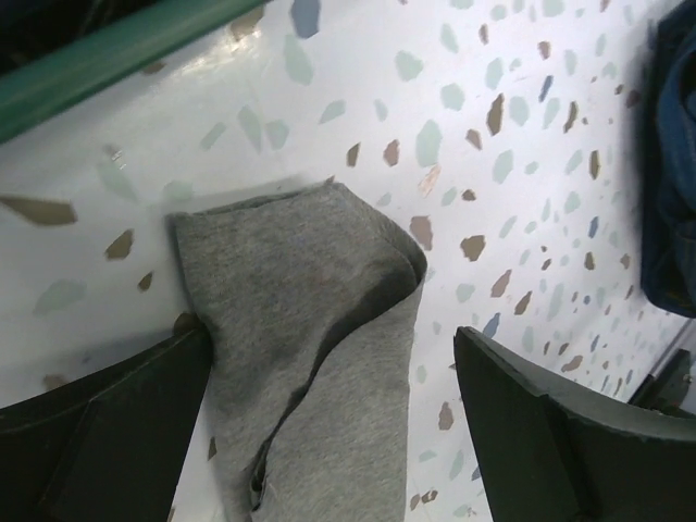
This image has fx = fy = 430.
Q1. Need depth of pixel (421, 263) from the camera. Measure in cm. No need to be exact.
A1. Its depth is about 19 centimetres.

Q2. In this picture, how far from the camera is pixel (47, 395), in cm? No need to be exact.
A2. I'd estimate 8 centimetres.

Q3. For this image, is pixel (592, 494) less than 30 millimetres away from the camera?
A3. No.

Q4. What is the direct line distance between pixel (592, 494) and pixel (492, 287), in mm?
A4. It's about 189 millimetres.

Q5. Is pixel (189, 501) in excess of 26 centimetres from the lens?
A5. No.

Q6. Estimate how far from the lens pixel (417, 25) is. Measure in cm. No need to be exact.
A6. Somewhere near 18 centimetres.

